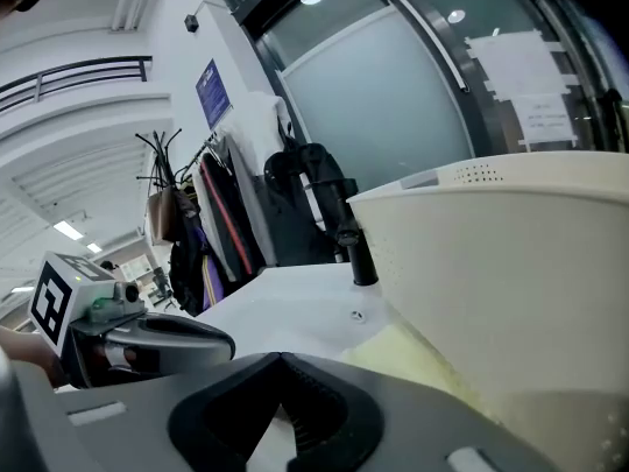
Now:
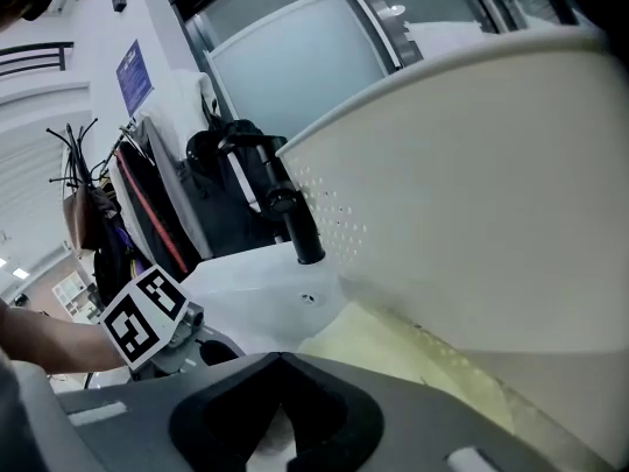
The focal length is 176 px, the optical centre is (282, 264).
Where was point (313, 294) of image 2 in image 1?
[362, 312]
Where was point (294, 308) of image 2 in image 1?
[343, 321]
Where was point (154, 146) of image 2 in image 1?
[234, 160]
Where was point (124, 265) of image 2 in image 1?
[197, 258]
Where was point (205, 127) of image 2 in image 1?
[281, 148]
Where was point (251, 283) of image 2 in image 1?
[310, 294]
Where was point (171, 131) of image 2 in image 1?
[250, 148]
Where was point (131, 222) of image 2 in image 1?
[208, 223]
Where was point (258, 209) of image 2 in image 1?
[323, 227]
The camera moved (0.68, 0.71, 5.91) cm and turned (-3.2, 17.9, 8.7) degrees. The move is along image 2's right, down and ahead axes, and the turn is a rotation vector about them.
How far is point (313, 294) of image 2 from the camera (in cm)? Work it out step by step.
In image 1: (362, 312)
Lens distortion: small
Without the rotation = (362, 312) rotated by (3.2, -17.9, -8.7) degrees = (307, 290)
Parallax in x = 307 − 313 = -6 px, too small to triangulate
Depth ≈ 23.6 cm
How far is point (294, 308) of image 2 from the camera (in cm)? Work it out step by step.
In image 1: (343, 321)
Lens distortion: small
Without the rotation = (343, 321) rotated by (3.2, -17.9, -8.7) degrees = (292, 302)
Parallax in y = 302 − 308 = -6 px, too small to triangulate
Depth ≈ 25.6 cm
